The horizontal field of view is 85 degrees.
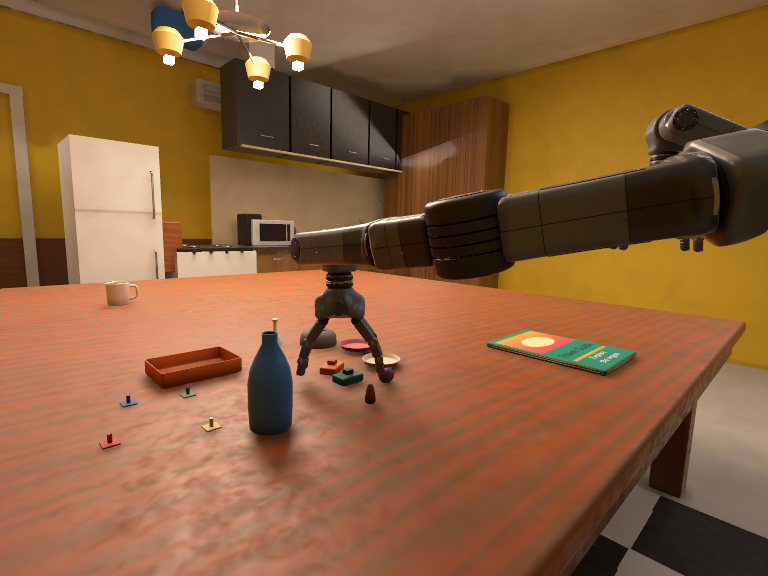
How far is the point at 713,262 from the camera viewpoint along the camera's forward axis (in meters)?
3.75

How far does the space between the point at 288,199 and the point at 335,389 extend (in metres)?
4.55

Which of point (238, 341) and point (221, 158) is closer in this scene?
point (238, 341)

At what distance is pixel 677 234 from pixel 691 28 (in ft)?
15.33

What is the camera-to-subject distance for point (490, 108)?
4.76 metres

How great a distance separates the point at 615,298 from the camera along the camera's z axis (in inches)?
171.39

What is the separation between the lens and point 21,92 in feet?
11.87

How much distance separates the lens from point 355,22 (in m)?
3.83

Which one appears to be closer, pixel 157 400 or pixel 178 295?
pixel 157 400

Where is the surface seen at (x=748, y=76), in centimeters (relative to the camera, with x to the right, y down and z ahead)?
(305.6, -177.3, 348.4)

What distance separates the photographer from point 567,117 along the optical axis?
4.55 metres

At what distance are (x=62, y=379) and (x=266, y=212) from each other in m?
4.22

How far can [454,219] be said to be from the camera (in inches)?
19.23

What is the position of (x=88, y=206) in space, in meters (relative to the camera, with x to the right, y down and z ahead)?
(-2.105, -0.581, 2.959)

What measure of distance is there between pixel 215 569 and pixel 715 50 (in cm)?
501.6

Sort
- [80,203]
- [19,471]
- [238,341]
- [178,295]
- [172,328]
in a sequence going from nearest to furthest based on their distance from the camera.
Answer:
[19,471] → [238,341] → [172,328] → [178,295] → [80,203]

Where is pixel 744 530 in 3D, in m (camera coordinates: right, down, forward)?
(1.368, 0.920, 1.577)

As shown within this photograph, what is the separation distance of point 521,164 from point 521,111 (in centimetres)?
61.5

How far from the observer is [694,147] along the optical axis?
0.47m

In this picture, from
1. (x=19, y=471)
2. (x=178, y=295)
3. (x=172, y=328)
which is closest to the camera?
(x=19, y=471)

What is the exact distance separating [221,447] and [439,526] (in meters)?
0.36

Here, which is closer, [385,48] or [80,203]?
[80,203]

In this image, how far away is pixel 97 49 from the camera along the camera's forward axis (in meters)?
3.97
